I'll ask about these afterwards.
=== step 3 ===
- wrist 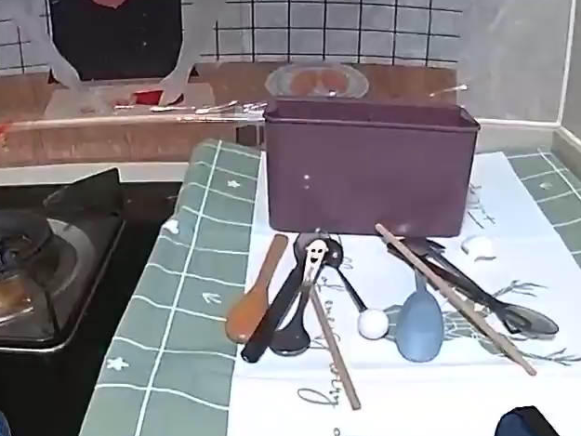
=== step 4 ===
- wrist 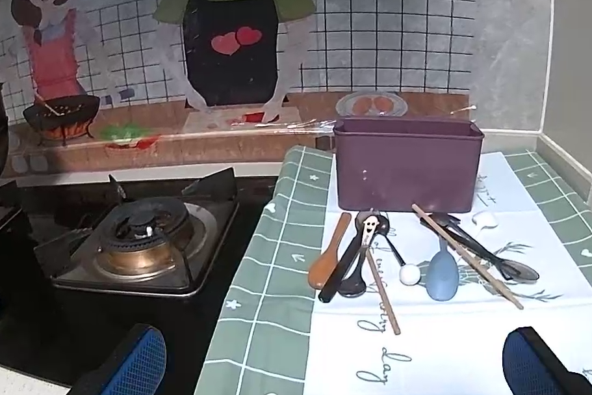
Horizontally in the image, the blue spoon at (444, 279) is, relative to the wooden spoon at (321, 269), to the right.
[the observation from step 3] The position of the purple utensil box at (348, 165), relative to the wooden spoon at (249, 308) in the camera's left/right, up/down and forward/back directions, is 8.5 cm right, 11.4 cm up and 6.8 cm forward.
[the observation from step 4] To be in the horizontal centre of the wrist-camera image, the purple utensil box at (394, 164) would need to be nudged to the left.
